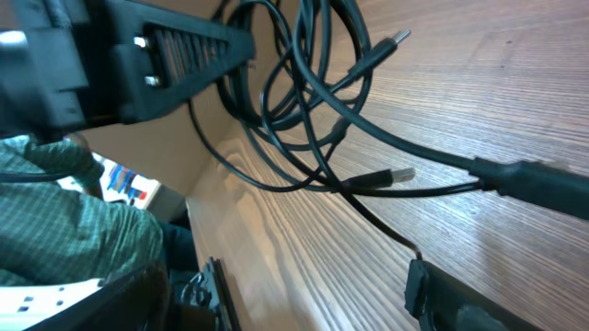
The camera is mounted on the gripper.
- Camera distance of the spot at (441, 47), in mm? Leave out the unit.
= 350
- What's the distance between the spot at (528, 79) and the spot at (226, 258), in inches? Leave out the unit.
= 18.6
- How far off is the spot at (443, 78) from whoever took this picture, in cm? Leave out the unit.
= 32.7
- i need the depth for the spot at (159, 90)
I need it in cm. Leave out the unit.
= 16.9
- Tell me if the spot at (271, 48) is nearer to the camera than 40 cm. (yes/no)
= no
